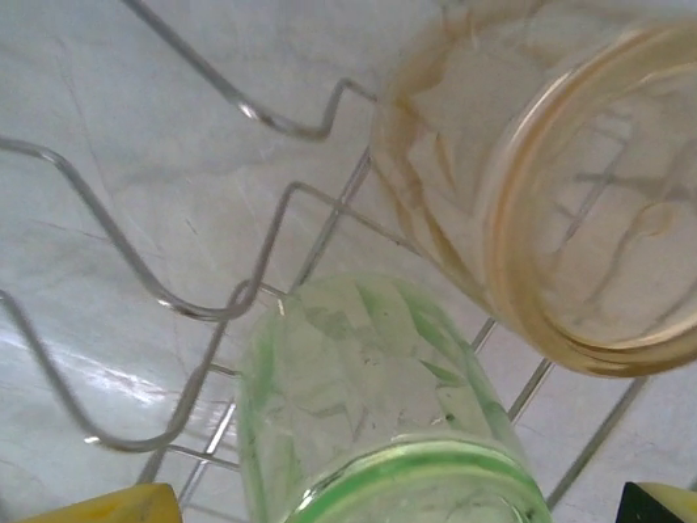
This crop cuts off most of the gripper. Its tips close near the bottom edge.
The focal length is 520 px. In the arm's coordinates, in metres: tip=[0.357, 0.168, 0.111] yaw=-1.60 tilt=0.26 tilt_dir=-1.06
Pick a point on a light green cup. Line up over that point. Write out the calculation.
Light green cup: pixel (392, 498)
Going straight down, the gripper lands at: (400, 510)
Error right in the picture ≈ -0.001 m
Error up in the picture ≈ 0.004 m
Picture right, in the arm's axes = (cos(yaw), sin(yaw)) = (cos(-1.60), sin(-1.60)) = (-0.029, -1.000)
Picture up, in the arm's axes = (-sin(yaw), cos(yaw)) = (1.000, -0.029)
Move = error right × picture right + error up × picture up = -0.001 × (-0.029, -1.000) + 0.004 × (1.000, -0.029) = (0.004, 0.001) m
Goal = tip + move = (0.357, 0.168) + (0.004, 0.001) = (0.361, 0.169) m
Distance to move = √(0.004² + 0.001²) = 0.004 m
Lined up before moving (within 0.02 m)? 0.004 < 0.02, so yes
